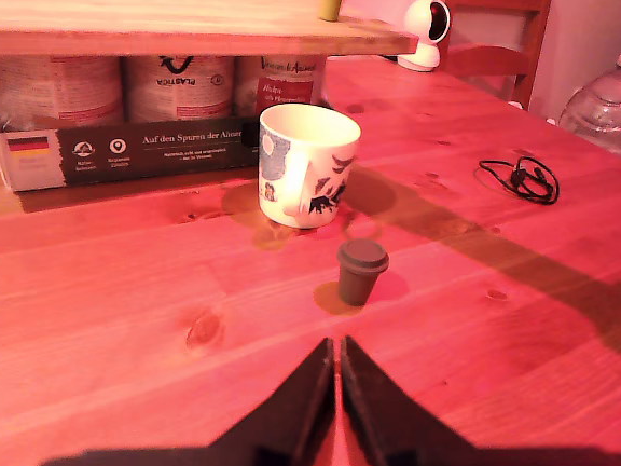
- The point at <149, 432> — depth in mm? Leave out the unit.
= 251
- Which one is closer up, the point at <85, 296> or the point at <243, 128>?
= point at <85, 296>
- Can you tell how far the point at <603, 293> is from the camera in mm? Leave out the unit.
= 411
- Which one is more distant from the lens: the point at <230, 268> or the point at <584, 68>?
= point at <584, 68>
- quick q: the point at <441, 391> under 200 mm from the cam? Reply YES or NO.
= NO
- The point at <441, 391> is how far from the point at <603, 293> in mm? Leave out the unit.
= 208
